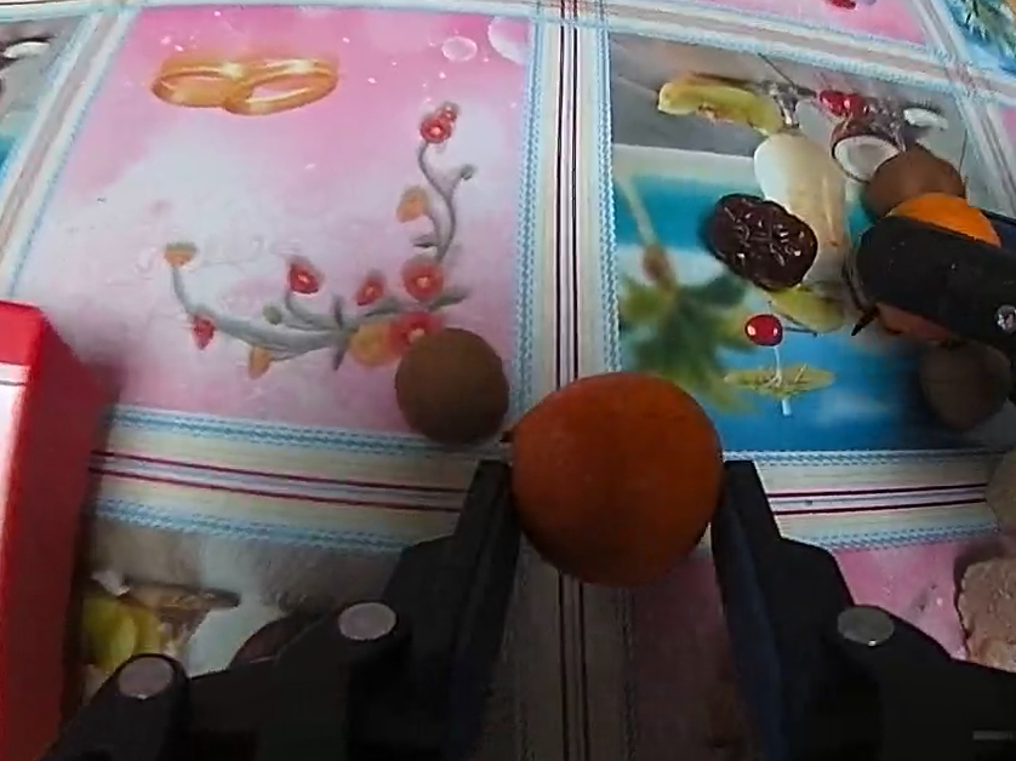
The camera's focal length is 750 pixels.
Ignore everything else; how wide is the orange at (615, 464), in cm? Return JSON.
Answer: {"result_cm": 3.1}
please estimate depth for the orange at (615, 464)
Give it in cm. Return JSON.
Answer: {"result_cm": 10.3}
